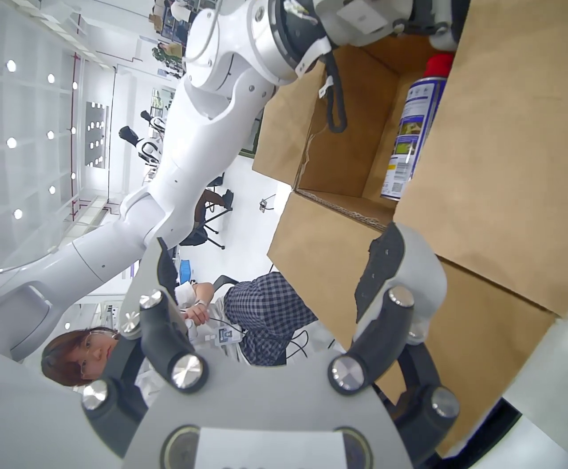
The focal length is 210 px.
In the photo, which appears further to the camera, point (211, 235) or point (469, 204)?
point (211, 235)

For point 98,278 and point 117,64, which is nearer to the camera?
point 98,278

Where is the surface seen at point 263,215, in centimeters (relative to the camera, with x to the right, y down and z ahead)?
(-14.6, -9.4, 210.7)

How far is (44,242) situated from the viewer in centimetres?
425.7

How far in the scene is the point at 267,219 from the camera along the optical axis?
2.020 m

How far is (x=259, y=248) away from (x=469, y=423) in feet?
6.537

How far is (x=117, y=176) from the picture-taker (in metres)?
5.208

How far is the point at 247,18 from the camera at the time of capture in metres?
0.171

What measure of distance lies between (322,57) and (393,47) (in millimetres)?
214

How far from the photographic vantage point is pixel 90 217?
5099 millimetres

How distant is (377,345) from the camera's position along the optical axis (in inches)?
2.47

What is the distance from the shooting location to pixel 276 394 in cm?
5.3

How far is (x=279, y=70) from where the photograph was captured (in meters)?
0.188

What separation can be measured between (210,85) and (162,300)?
223 millimetres

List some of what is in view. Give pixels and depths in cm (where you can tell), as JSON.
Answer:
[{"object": "cardboard", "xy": [488, 178]}, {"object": "red cap", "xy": [439, 65], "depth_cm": 23.5}]

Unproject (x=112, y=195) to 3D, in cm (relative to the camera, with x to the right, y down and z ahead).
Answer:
(-426.5, -75.9, 531.1)

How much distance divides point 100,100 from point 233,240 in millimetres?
5310

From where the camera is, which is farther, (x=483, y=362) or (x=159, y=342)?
(x=483, y=362)
